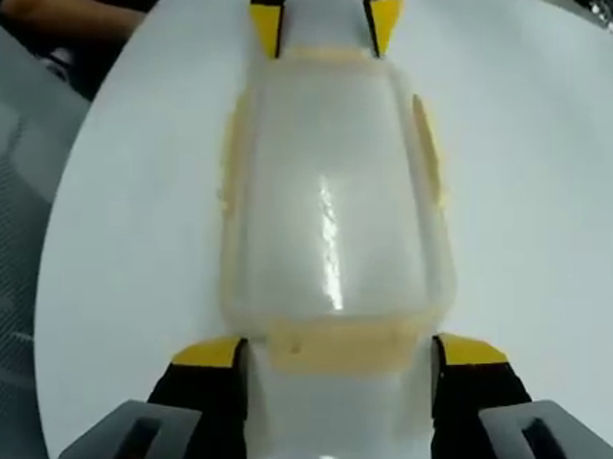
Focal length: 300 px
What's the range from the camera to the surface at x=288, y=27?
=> 0.213m
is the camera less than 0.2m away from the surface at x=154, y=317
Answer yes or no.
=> yes
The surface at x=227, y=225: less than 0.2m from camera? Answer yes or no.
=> yes
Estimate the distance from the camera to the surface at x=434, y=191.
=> 0.153m
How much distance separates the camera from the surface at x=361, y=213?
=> 0.153m
